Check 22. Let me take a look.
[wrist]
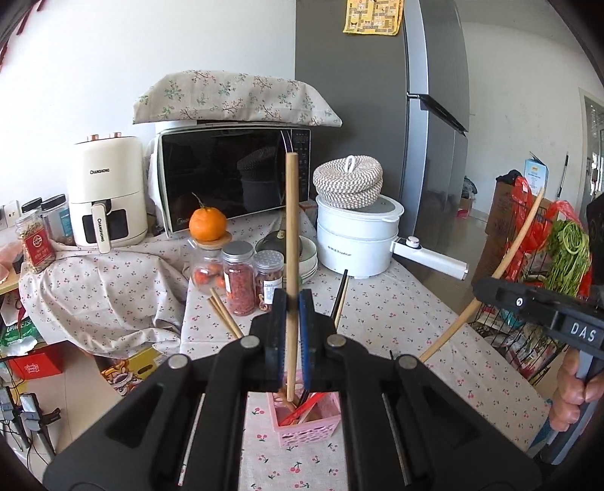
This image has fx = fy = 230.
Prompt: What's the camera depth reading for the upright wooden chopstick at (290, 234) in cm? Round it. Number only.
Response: 13

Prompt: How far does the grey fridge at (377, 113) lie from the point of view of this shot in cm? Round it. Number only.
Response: 65

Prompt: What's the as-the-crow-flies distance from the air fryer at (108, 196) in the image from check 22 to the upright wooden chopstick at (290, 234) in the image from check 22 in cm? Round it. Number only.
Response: 53

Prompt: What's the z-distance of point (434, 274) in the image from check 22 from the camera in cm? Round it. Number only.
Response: 110

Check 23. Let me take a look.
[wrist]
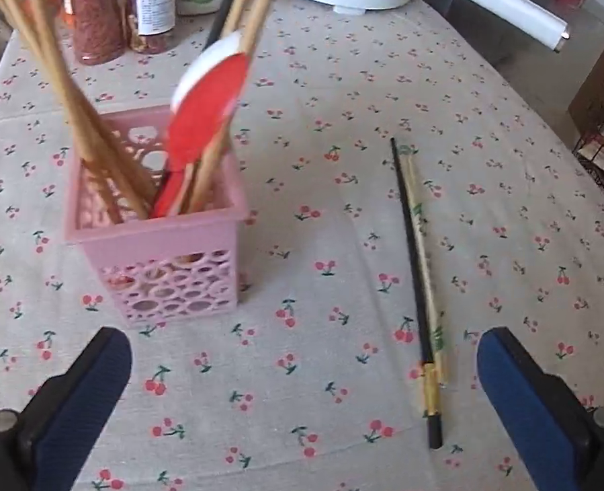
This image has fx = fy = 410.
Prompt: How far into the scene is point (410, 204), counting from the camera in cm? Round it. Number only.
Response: 30

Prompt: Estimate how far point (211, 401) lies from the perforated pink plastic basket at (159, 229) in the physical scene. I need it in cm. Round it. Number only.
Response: 11

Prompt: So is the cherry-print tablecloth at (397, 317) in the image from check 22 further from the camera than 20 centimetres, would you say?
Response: Yes.

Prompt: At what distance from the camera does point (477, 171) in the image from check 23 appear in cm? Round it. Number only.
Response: 34

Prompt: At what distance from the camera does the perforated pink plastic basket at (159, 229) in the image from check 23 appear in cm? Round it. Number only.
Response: 16

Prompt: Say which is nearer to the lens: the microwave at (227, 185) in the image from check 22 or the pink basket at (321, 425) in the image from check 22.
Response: pink basket

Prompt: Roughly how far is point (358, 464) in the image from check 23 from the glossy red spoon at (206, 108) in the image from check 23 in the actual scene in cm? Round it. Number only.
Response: 19

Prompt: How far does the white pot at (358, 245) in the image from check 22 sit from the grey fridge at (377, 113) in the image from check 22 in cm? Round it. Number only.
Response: 46

